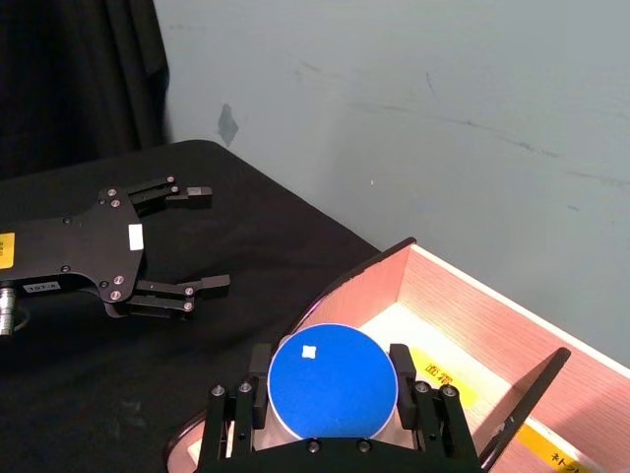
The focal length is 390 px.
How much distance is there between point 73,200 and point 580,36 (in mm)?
599

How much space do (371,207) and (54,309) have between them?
0.36m

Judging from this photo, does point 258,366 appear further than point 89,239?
No

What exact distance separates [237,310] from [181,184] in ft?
0.94

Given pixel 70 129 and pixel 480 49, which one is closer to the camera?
pixel 480 49

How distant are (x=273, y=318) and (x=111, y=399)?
15.2 centimetres

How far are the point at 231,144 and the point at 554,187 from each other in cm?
53.1

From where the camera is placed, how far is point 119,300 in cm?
22.6

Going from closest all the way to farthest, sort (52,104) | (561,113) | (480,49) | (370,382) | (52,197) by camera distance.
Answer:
1. (370,382)
2. (561,113)
3. (480,49)
4. (52,197)
5. (52,104)

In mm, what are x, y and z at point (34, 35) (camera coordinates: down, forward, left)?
(-374, 715, 517)

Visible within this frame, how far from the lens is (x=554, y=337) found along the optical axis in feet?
0.68

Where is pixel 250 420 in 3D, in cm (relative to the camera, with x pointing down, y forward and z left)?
(6.3, 13.2, 2.1)

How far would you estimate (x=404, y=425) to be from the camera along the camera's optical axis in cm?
14.2

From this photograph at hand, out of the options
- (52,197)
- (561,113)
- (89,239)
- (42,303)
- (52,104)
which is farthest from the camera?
(52,104)

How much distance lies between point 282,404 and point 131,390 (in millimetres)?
231

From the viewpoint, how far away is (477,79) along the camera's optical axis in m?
0.33

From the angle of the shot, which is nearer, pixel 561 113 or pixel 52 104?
pixel 561 113

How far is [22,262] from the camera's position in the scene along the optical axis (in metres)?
0.23

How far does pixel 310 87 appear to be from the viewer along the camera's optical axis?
48.7cm

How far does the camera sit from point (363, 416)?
0.441 ft

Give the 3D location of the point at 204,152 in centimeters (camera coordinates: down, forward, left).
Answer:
(-15.2, 69.8, 19.5)

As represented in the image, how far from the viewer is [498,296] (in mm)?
228

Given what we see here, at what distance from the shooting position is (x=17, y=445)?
0.901 ft
